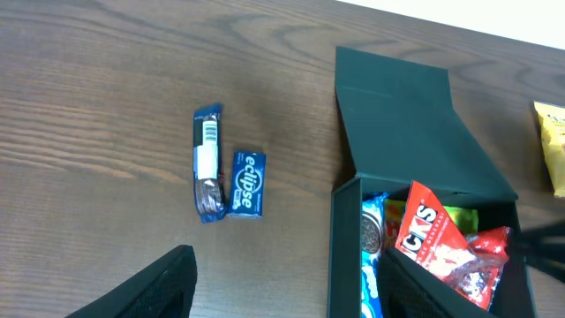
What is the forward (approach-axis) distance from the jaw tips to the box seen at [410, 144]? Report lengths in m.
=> 0.26 meters
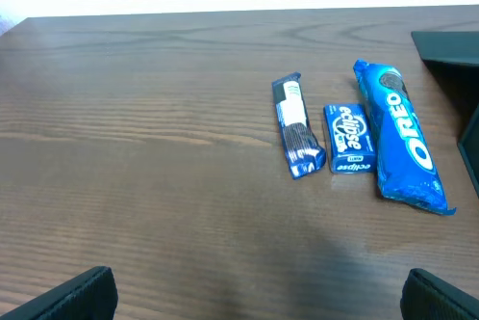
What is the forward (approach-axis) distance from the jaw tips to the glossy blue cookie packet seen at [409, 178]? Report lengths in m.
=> 0.14 meters
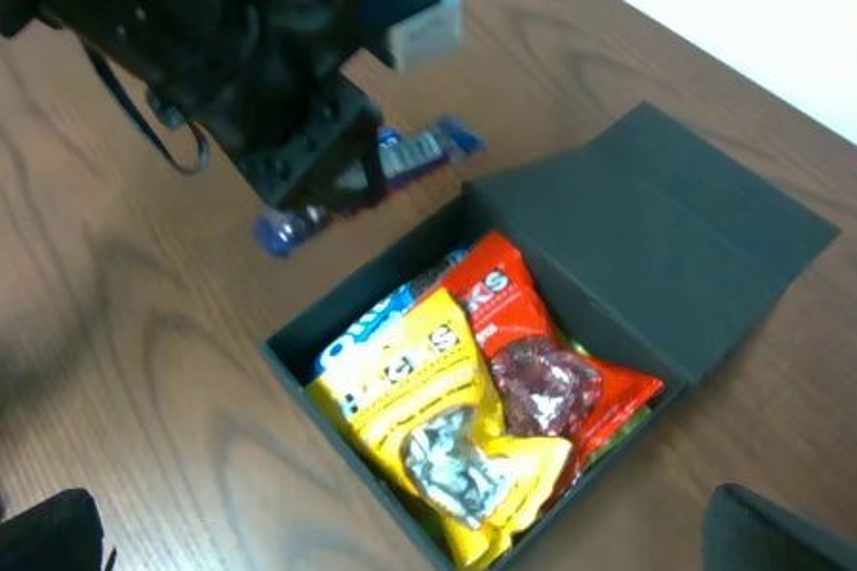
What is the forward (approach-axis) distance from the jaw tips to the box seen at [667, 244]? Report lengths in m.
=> 0.38 meters
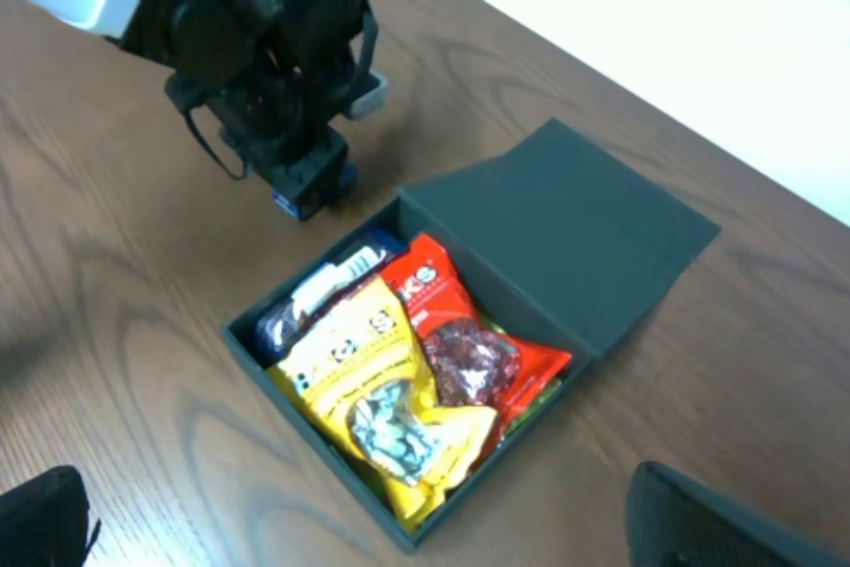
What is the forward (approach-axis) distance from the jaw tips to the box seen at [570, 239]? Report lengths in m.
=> 0.39 meters
